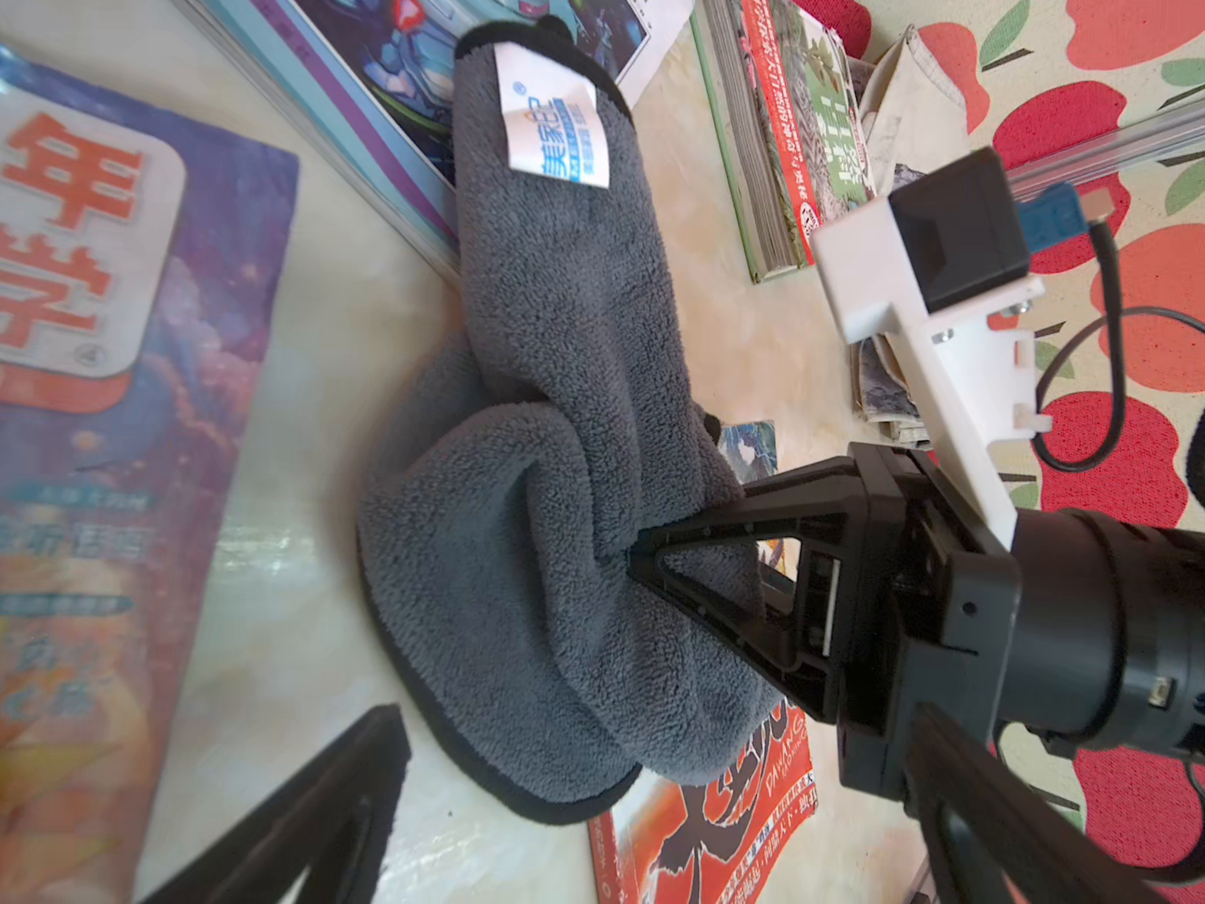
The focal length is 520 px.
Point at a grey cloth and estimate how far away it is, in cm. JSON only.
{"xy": [544, 450], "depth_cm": 13.1}
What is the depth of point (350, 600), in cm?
13.4
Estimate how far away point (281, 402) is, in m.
0.13
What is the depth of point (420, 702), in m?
0.14
